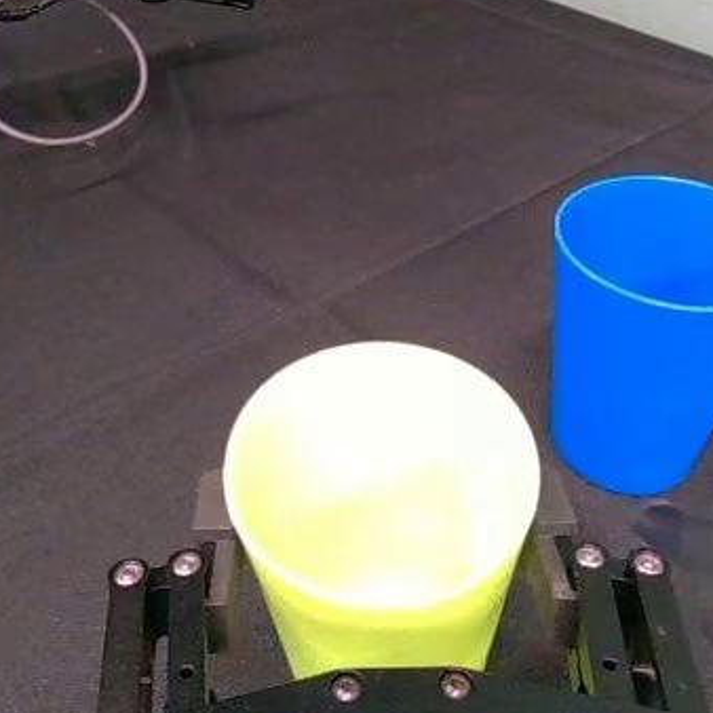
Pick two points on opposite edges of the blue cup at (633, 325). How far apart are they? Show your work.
Real size ~ 9.3 cm
Edges: (560, 454), (712, 187)
Apparent size = sqrt((712 - 560)**2 + (454 - 187)**2) = 307 px
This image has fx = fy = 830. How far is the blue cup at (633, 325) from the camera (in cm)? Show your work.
Distance = focal length * real size / apparent size = 830 * 9.3 / 307 = 25.1 cm
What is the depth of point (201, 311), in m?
0.330
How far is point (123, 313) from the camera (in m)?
0.330
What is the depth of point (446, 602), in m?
0.143
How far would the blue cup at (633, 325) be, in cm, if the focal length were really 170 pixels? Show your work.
Distance = focal length * real size / apparent size = 170 * 9.3 / 307 = 5.1 cm
